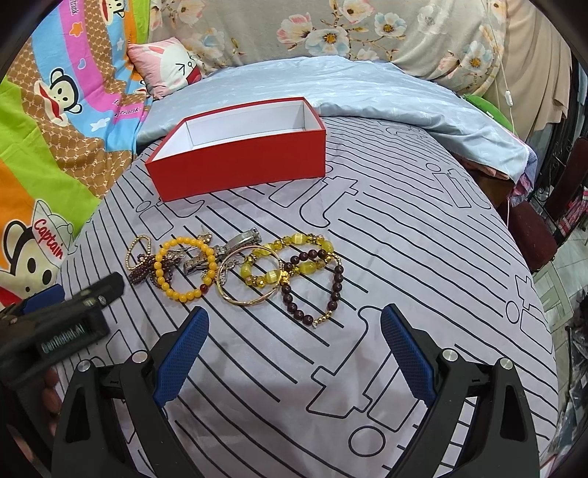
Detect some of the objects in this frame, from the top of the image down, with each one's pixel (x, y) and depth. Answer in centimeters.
- light blue blanket: [333, 85], 52.7 cm
- red open box: [273, 141], 23.5 cm
- silver wristwatch: [252, 236], 21.6 cm
- dark brown bead bracelet: [295, 266], 19.7 cm
- dark brown bead bracelet: [145, 270], 20.1 cm
- orange bead bracelet: [211, 274], 19.6 cm

